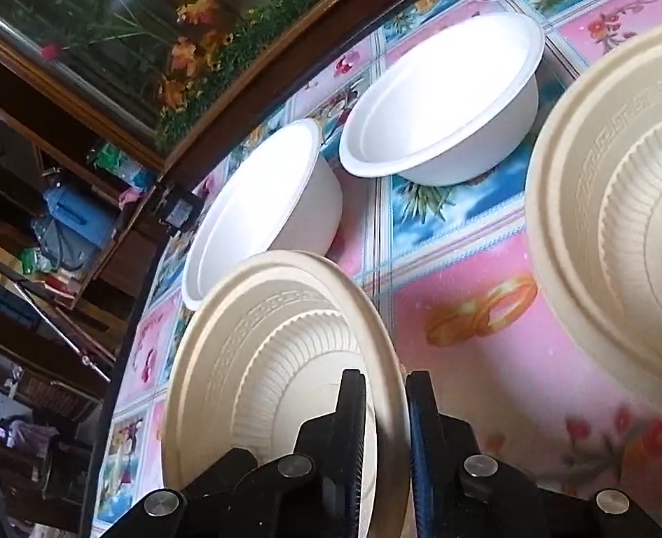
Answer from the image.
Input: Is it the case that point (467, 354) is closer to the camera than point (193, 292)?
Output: Yes.
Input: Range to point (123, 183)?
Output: 154.0 cm.
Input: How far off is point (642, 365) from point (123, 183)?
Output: 174.9 cm.
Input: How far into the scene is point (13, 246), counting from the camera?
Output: 177.2 cm.
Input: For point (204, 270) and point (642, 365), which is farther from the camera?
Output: Point (204, 270).
